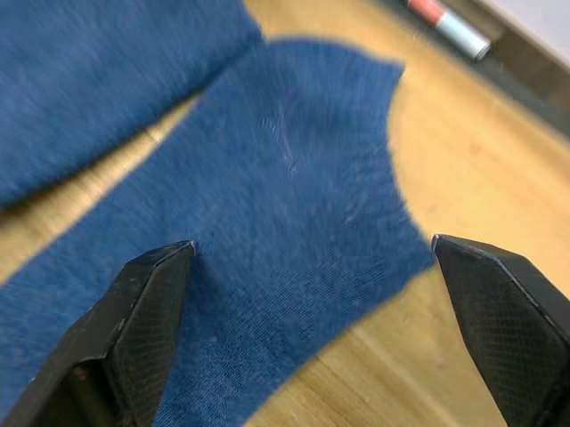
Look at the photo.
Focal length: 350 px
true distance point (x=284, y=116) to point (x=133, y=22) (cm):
7
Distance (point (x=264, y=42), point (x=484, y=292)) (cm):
11
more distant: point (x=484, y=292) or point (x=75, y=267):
point (x=75, y=267)
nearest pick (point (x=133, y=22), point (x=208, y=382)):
point (x=208, y=382)
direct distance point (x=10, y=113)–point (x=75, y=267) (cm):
6
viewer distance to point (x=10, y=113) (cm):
12
